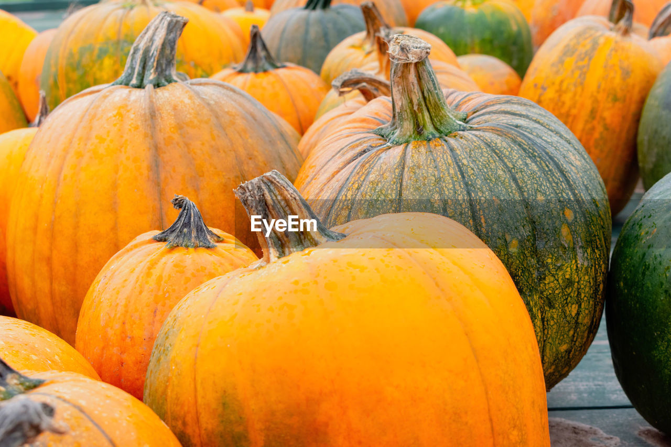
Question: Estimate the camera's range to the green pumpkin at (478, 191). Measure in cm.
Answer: Around 81.7 cm

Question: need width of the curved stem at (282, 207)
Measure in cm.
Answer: Around 4.1 cm

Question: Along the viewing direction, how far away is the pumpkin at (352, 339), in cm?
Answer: Around 62.6 cm

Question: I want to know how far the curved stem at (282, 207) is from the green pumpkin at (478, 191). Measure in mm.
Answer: Around 201 mm

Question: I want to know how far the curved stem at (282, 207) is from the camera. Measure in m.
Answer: Around 0.686 m

